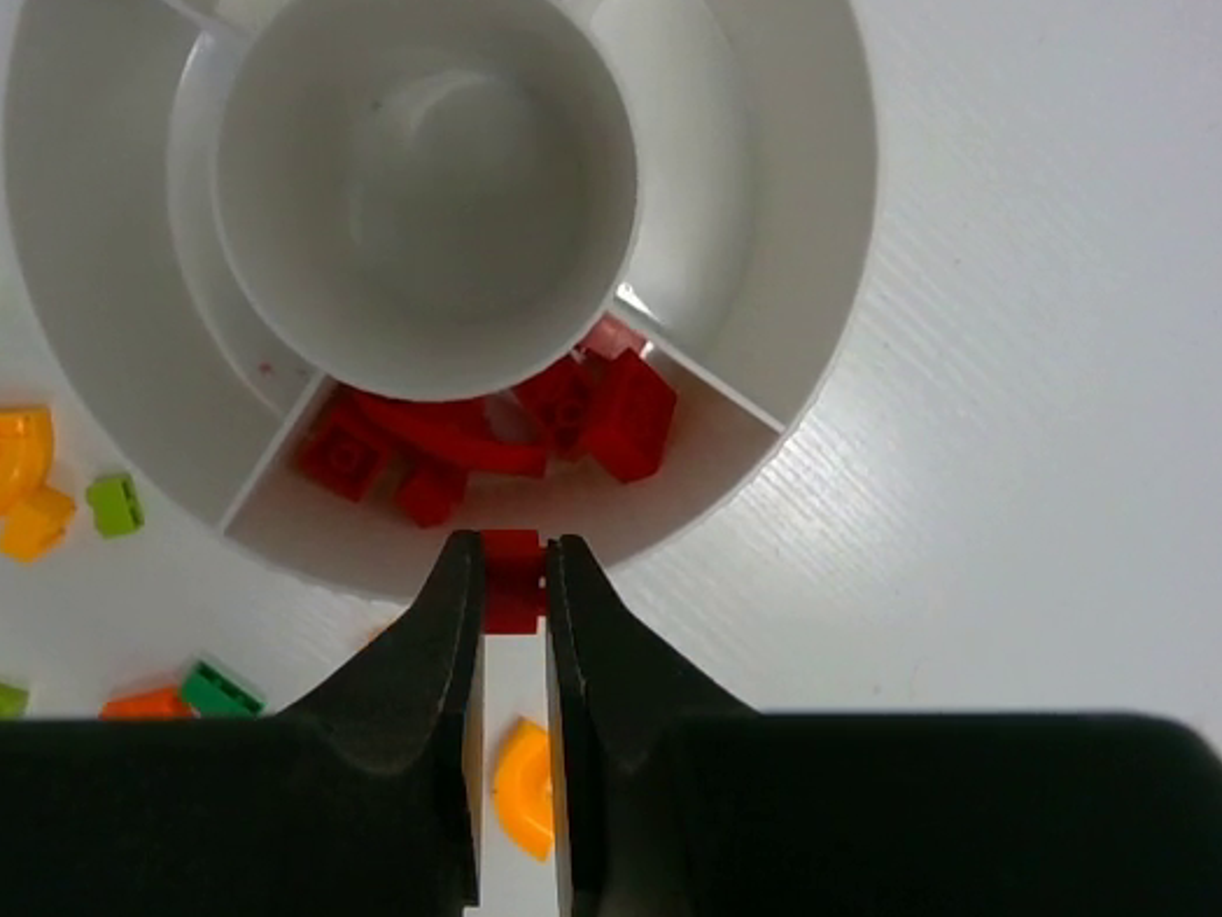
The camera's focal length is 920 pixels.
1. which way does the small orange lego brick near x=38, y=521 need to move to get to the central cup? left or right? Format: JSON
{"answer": "right"}
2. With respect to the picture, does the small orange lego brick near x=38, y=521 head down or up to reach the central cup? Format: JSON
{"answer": "up"}
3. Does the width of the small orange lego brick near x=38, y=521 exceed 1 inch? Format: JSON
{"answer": false}
